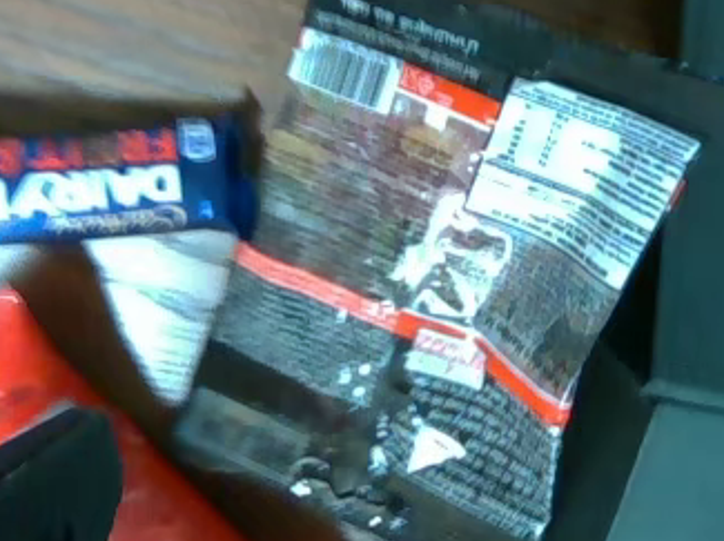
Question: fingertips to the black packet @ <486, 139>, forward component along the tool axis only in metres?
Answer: For the fingertips to be even with the black packet @ <486, 139>, the arm must advance 0.108 metres.

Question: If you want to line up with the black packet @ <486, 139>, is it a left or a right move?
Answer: From the hand's current position, the black packet @ <486, 139> is to the right.

